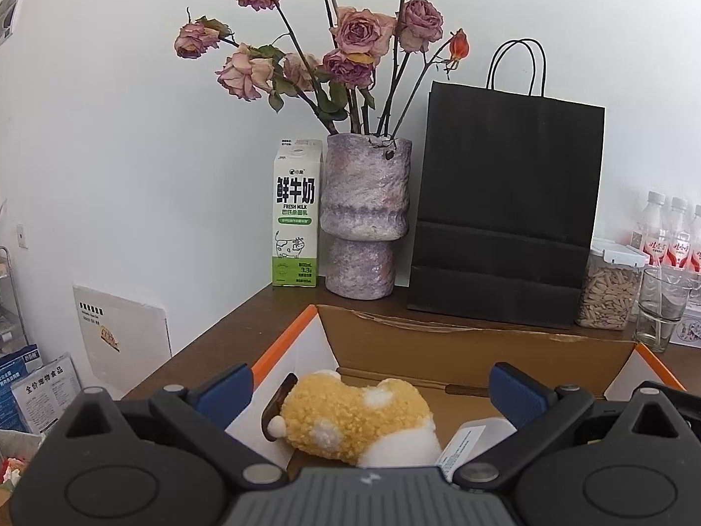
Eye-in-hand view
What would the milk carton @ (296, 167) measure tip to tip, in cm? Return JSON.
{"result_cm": 23.4}
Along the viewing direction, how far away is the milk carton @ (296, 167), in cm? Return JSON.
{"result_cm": 54.1}
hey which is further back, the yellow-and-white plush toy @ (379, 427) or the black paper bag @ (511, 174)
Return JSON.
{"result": "black paper bag"}
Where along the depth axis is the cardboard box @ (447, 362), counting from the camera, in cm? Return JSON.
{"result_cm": 34.0}
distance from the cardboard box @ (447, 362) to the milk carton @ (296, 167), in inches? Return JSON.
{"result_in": 14.5}
